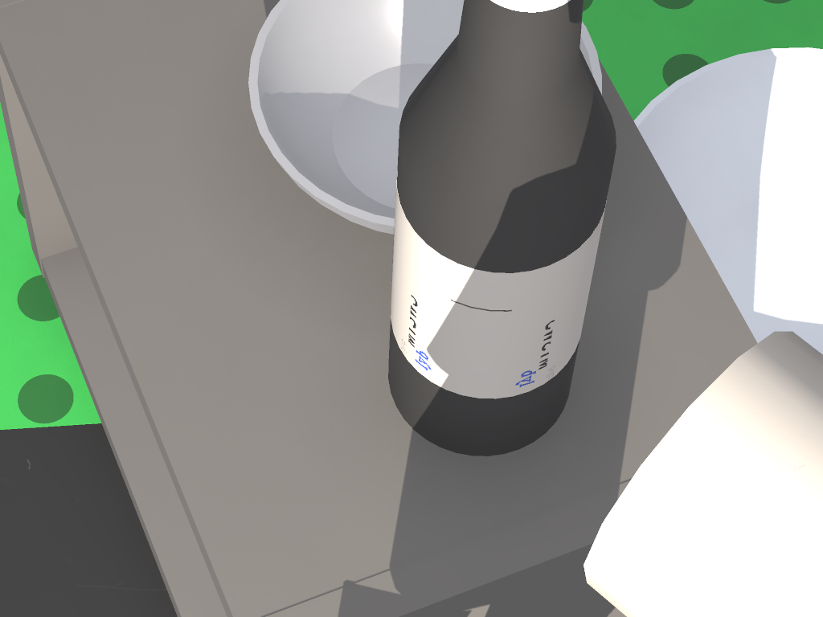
Looking at this photo, what's the depth of the spot at pixel [689, 120]? In cm, please. A rough figure will do.
100
In terms of distance from the camera, does the spot at pixel [801, 132] exceed the spot at pixel [102, 12]? Reply YES or NO.
YES
What is the true 3D distance from the spot at pixel [801, 132] to the spot at pixel [315, 602]? In cm, please. A rough figure will do.
40
Tell me how far into the scene the spot at pixel [315, 602] sits, measured from the camera. In cm, please. A rough figure will do.
71
